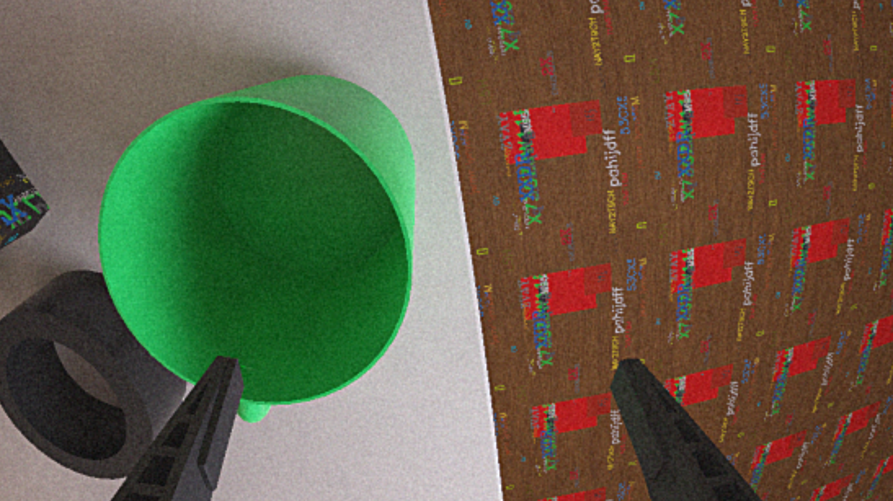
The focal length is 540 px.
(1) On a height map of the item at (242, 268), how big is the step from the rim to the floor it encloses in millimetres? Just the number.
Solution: 96
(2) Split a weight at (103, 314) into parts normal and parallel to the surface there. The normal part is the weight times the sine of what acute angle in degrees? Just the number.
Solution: 0
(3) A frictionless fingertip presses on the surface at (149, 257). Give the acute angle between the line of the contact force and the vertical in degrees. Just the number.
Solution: 90
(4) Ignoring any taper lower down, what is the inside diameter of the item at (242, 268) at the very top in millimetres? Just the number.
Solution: 86
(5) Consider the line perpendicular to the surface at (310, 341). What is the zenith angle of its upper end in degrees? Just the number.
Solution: 90
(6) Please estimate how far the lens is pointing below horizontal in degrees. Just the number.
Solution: 68
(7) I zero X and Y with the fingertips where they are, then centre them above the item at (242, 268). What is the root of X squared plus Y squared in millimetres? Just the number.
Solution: 52
